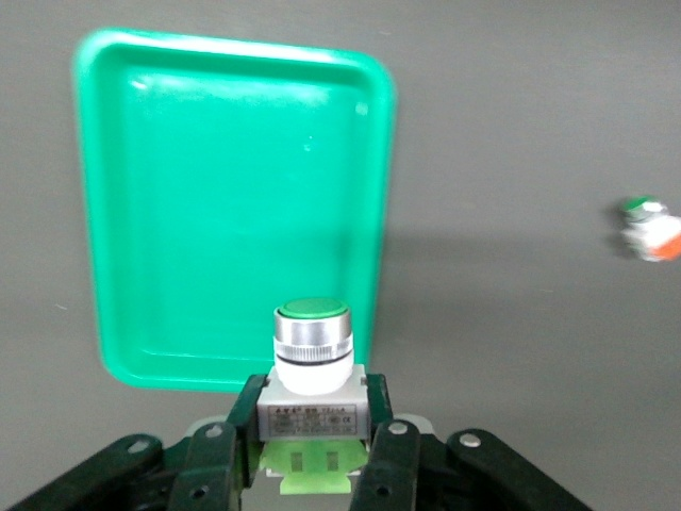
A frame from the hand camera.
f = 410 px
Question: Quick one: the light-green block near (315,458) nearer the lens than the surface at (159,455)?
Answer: no

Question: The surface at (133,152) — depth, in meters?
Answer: about 0.376 m

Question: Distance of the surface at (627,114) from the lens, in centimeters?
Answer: about 38.9 cm

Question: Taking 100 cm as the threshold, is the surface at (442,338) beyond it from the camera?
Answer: no

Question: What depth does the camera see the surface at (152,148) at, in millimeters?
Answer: about 376 mm

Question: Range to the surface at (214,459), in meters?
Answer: about 0.102 m

